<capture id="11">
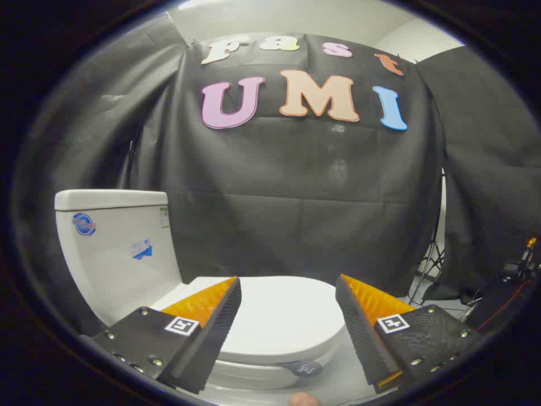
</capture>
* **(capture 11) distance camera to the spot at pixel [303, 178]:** 75.6 centimeters.
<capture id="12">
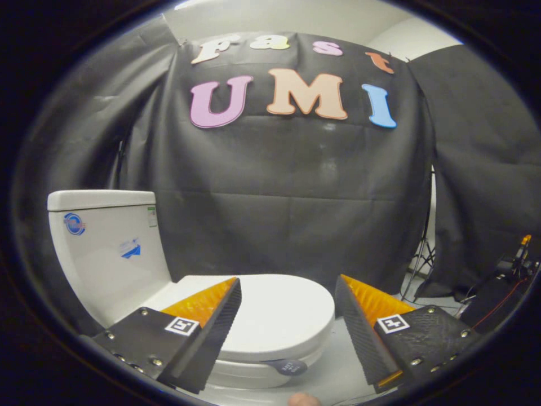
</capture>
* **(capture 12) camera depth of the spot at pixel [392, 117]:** 71.2 centimeters.
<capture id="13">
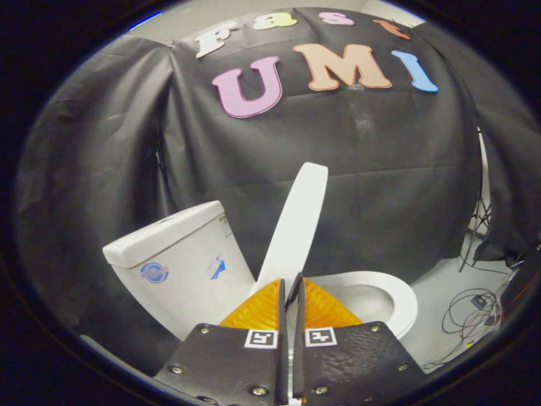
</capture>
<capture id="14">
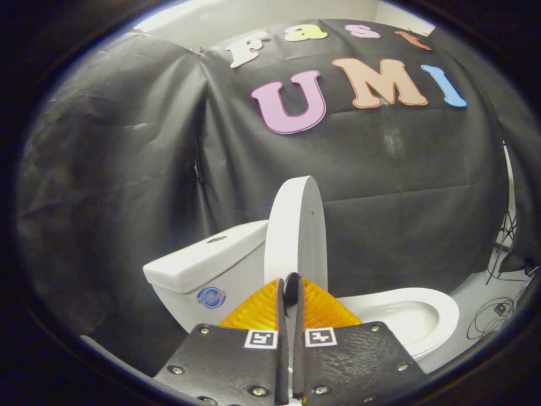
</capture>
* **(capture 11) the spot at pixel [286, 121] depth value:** 74.5 centimeters.
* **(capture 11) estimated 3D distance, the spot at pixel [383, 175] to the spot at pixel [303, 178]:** 36.4 centimeters.
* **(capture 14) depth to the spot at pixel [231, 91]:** 79.9 centimeters.
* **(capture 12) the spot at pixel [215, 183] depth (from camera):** 77.3 centimeters.
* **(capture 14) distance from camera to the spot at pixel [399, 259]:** 62.5 centimeters.
